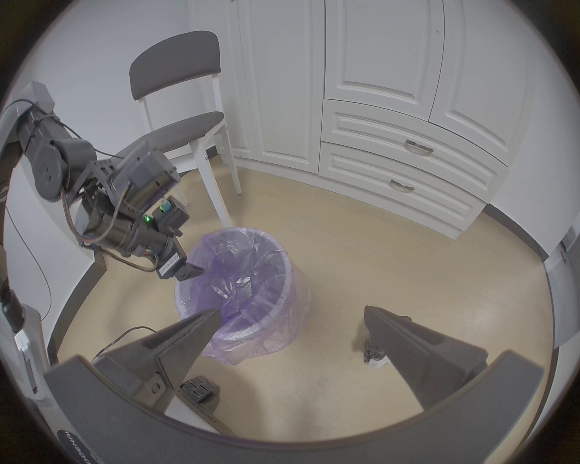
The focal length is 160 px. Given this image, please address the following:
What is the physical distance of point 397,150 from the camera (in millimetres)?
484

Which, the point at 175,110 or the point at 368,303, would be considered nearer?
the point at 368,303

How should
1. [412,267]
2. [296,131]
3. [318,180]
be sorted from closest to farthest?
[412,267]
[296,131]
[318,180]

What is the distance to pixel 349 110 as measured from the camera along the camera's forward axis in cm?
47.8

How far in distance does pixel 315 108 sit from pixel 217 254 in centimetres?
65.3

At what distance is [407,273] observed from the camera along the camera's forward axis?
49.2cm

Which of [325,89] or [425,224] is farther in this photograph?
[425,224]

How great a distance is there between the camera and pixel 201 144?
30.0 cm

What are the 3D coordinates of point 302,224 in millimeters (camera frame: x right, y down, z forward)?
(55, -32, 669)

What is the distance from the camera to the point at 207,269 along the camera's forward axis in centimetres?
31.2

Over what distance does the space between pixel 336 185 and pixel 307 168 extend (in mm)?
175

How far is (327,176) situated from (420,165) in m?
0.424

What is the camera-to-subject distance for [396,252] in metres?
0.554

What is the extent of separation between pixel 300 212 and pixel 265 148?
1.436 ft

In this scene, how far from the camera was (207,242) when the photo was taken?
320 mm

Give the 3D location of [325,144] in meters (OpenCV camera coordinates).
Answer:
(0.161, -0.392, 0.635)

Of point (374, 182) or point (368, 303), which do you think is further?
point (374, 182)

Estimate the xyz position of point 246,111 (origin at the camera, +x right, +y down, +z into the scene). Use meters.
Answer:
(-0.230, -0.642, 0.689)

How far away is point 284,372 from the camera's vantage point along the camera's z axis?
33.1 cm

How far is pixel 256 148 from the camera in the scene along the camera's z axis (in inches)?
33.24

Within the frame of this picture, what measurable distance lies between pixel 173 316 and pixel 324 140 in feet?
2.977

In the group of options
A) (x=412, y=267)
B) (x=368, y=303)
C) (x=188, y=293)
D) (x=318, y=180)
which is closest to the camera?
(x=188, y=293)

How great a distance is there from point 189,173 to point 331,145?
1077 millimetres
